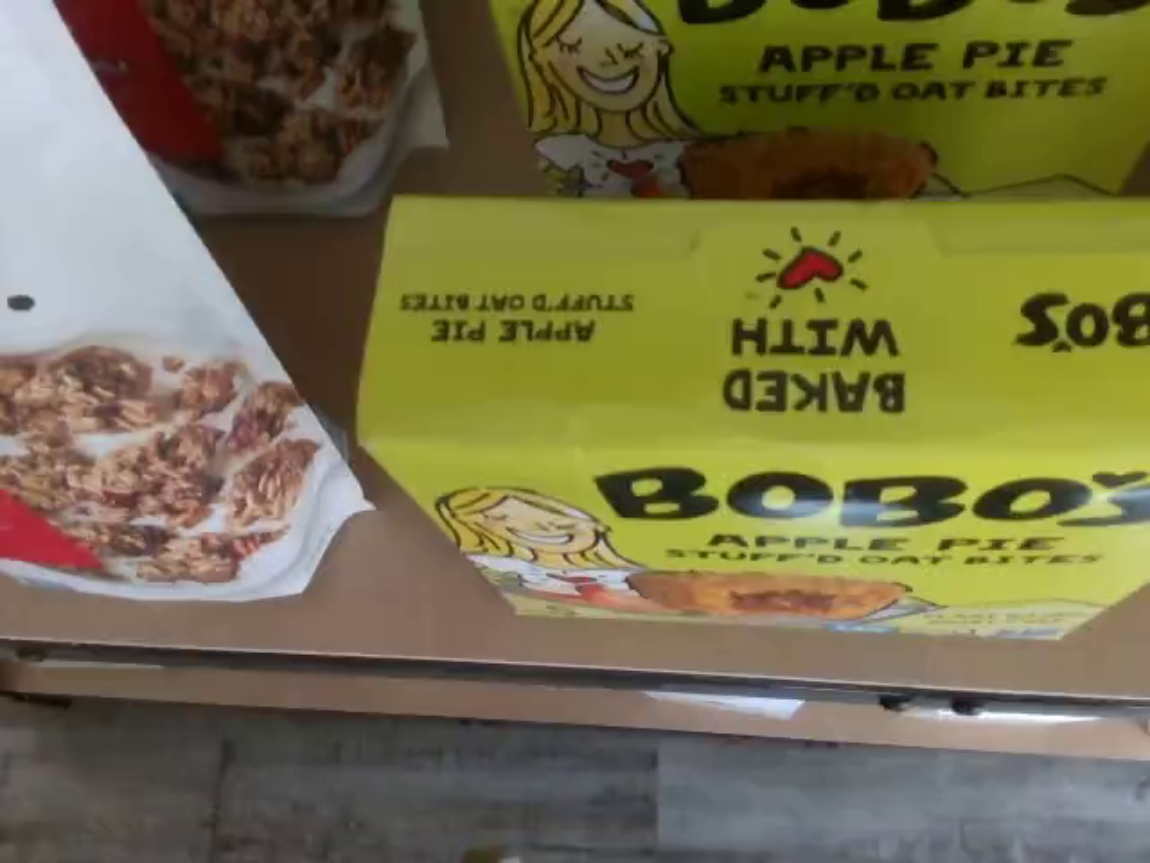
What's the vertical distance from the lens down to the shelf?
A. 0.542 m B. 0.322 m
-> B
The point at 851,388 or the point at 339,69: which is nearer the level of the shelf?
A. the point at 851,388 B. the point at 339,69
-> B
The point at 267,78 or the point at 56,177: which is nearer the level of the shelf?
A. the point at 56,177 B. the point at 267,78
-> B
